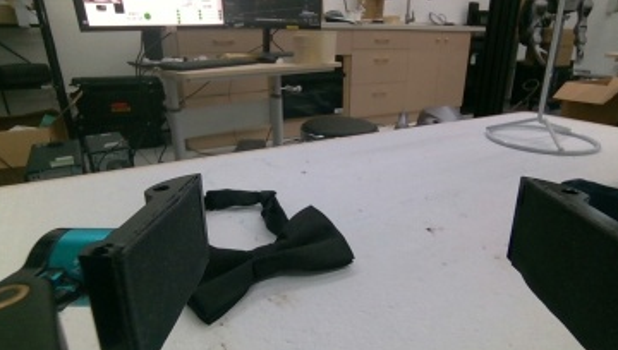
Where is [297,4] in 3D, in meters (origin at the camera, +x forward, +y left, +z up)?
(1.920, 0.055, 0.880)

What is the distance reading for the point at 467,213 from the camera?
0.30 m

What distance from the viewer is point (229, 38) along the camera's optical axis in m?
2.47

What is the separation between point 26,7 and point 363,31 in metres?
2.17

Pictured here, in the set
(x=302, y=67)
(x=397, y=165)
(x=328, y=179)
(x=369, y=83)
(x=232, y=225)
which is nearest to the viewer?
(x=232, y=225)

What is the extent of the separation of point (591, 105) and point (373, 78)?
158.3 centimetres

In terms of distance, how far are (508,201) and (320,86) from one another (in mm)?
2753

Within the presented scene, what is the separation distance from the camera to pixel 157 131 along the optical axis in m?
2.49

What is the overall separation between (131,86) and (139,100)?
3.72 inches

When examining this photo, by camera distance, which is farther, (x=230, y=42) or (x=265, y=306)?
(x=230, y=42)

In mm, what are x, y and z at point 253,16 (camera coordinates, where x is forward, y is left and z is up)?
(1861, 275, 790)

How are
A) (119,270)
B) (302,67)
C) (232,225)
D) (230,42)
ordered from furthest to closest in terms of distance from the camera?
(230,42) → (302,67) → (232,225) → (119,270)

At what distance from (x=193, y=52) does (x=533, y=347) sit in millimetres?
2543

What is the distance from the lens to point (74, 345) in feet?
0.58

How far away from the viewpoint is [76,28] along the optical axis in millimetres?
2531

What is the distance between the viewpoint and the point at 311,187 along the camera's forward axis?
352mm

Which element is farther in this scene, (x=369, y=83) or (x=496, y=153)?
(x=369, y=83)

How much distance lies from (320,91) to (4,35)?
2.14 m

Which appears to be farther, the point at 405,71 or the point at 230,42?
the point at 405,71

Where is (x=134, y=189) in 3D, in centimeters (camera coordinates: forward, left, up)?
(35.1, 16.2, -1.4)

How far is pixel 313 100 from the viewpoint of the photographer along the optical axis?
117.42 inches

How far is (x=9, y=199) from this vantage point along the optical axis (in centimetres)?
33.2

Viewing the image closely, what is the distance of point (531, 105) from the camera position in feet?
11.10
